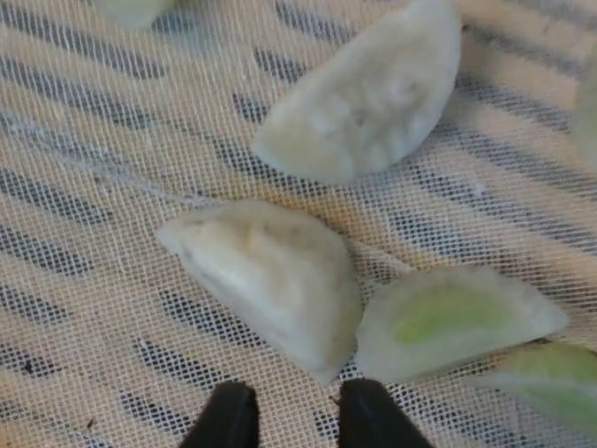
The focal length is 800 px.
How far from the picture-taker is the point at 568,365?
0.191m

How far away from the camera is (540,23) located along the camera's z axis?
211mm

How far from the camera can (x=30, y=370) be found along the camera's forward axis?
0.200 m

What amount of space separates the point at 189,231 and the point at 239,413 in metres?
0.098

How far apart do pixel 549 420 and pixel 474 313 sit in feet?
0.104

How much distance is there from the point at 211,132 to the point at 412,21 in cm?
5.8

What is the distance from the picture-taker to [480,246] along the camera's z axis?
20.3cm

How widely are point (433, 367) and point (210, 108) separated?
0.285ft

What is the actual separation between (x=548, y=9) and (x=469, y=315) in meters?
0.083

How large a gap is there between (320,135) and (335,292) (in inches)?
1.50

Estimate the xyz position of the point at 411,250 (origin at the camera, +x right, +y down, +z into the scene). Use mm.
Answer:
(29, 7, 205)

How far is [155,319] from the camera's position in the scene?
0.202m

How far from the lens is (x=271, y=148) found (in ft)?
0.630

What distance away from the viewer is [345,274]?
0.196 m

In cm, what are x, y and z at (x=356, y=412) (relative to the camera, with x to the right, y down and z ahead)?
(0.7, 2.4, 10.3)

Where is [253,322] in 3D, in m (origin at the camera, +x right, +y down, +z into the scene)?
(-0.011, 0.024, 0.195)

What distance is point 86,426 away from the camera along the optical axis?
0.655ft

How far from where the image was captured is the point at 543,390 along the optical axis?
191 millimetres
